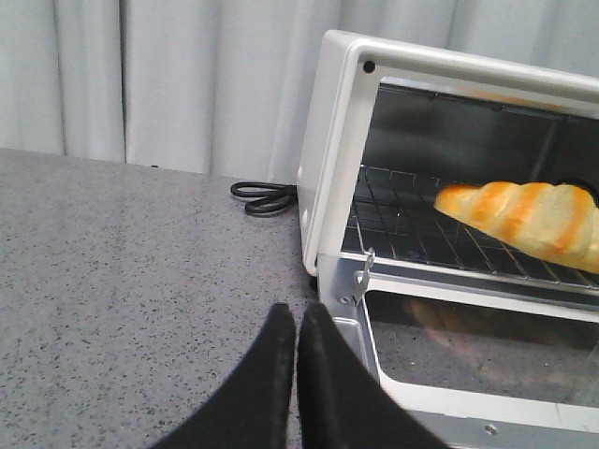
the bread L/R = right
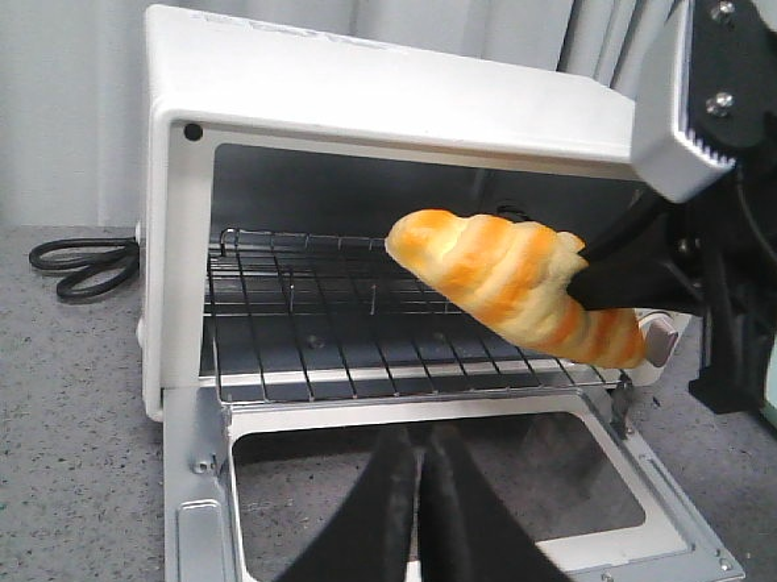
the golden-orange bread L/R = right
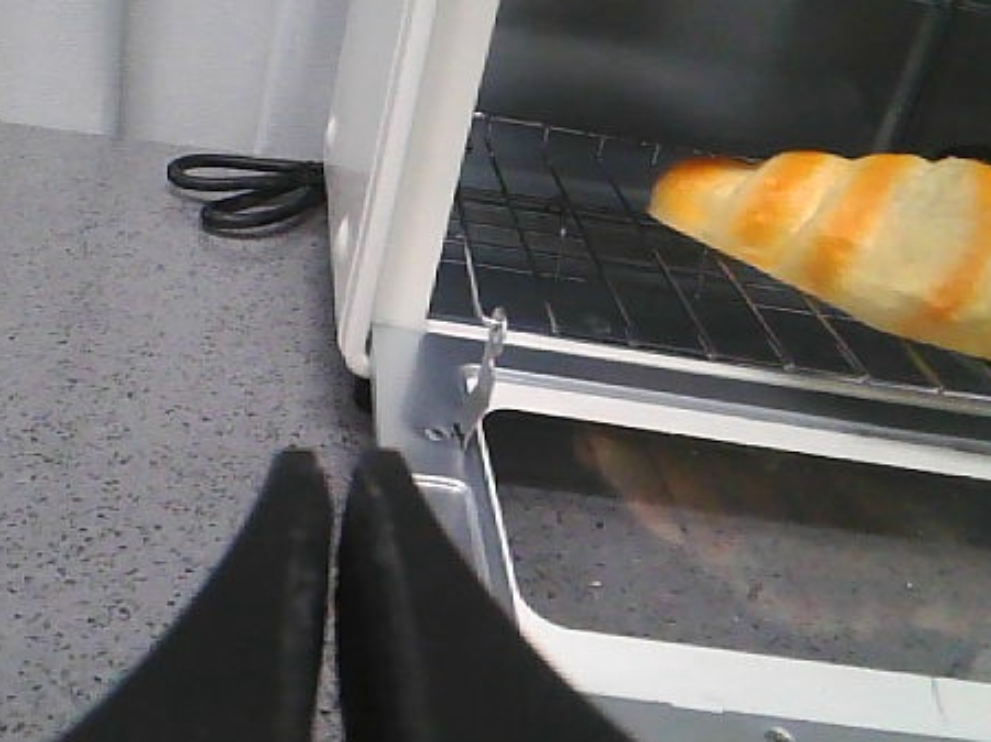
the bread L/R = right
